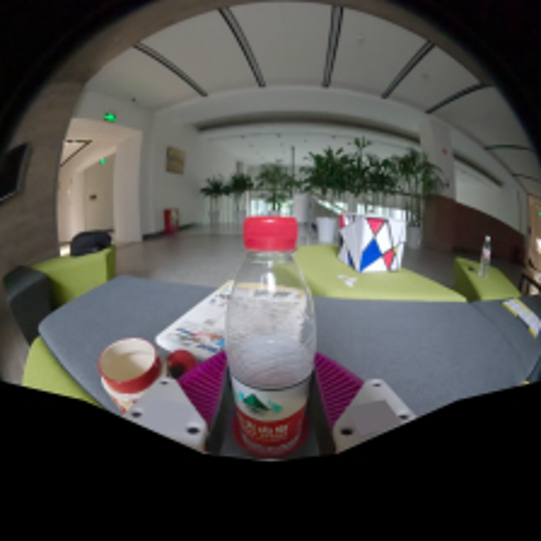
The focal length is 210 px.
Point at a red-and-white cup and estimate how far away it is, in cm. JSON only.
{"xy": [129, 368], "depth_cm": 17.4}
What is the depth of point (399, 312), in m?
0.458
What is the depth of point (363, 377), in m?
0.271
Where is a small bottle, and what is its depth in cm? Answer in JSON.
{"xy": [269, 317], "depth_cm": 11.6}
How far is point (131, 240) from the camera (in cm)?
394.4
